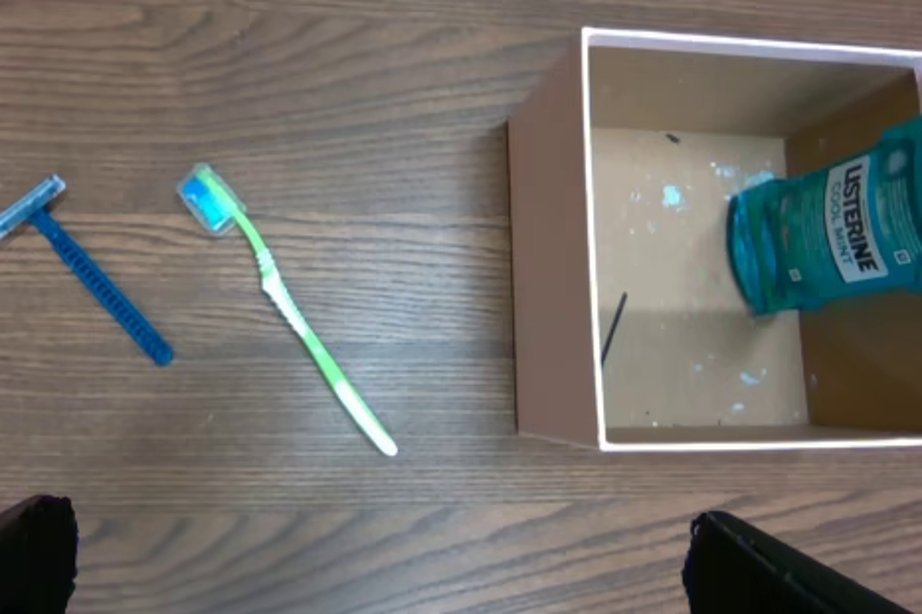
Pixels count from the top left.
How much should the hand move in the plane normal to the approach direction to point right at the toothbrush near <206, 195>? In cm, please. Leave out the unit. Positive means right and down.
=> (-9.2, 2.6)
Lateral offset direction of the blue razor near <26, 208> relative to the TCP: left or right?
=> left
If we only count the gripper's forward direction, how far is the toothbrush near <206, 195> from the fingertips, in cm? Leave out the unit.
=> 26.5
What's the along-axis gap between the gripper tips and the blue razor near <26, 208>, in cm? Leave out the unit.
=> 24.5
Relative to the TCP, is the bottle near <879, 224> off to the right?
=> Yes.
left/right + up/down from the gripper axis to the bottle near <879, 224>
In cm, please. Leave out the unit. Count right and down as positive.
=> (23.0, 2.2)
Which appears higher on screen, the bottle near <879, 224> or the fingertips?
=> The bottle near <879, 224>.
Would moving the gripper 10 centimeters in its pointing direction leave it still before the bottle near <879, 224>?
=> Yes.
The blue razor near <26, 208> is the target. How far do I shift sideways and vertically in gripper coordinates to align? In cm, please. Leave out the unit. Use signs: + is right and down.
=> (-18.0, 2.7)
